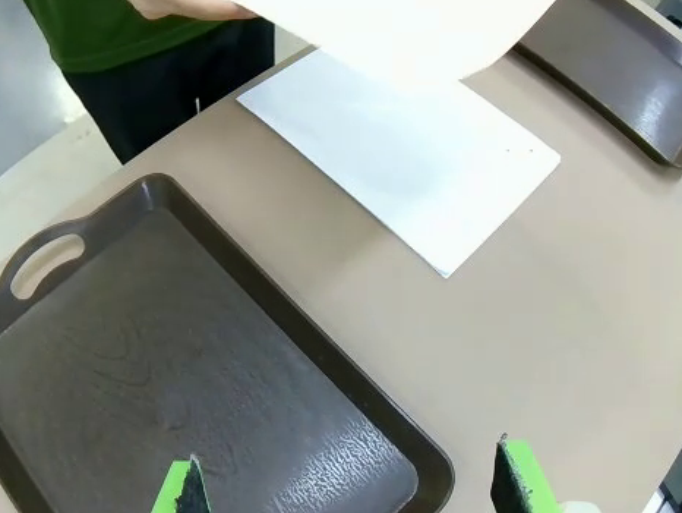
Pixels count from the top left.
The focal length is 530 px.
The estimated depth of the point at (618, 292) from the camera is 19.3in.
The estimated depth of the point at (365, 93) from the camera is 22.8in.
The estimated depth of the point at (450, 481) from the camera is 14.7in.
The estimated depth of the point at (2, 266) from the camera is 17.1in.
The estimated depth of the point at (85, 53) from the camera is 23.9in.
